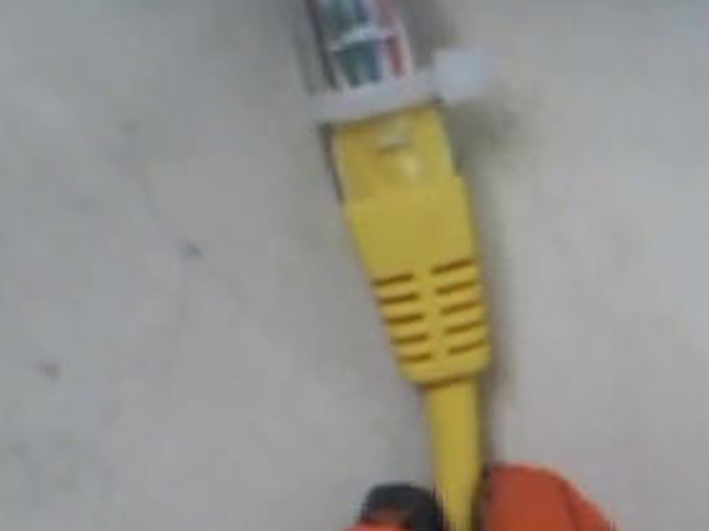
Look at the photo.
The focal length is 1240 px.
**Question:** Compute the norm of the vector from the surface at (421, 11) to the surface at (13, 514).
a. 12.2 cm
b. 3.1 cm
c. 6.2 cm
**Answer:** c.

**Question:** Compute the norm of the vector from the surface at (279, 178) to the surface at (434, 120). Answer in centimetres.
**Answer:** 1.9 cm

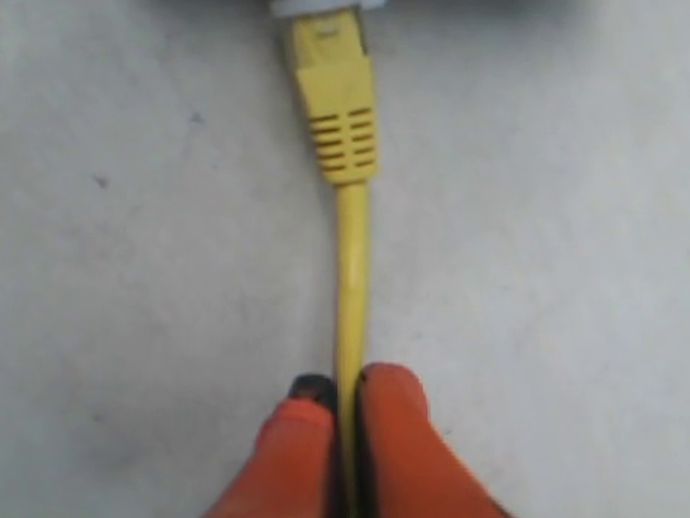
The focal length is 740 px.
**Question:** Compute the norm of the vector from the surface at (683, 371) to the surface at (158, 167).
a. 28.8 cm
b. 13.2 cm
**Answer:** b.

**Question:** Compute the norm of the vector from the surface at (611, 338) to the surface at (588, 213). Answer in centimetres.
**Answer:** 3.1 cm

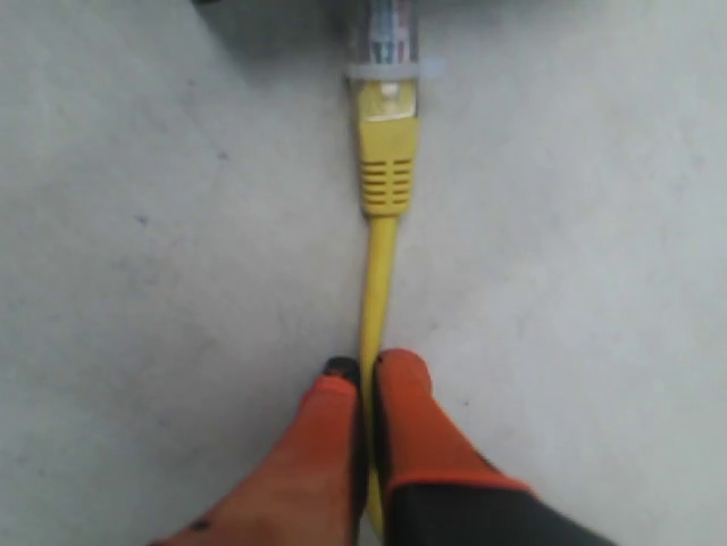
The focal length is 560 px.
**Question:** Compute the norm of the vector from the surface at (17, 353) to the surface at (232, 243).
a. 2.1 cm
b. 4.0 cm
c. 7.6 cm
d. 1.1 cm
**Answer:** b.

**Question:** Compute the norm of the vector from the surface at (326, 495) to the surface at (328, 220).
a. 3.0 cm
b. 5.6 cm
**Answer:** b.

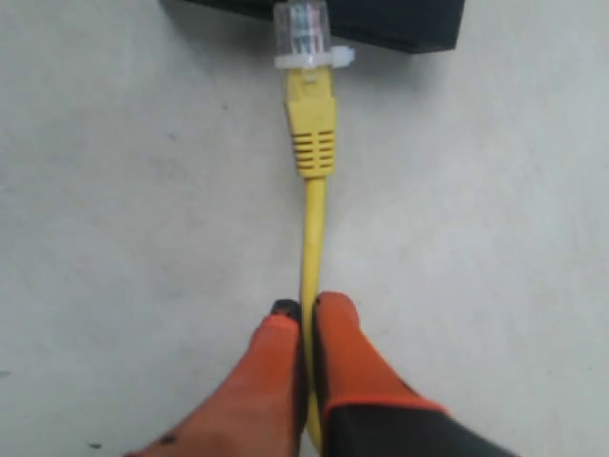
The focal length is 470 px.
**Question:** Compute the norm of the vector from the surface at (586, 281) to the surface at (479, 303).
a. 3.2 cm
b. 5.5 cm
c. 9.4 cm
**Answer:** b.

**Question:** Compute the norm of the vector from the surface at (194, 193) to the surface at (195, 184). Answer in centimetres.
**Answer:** 0.3 cm

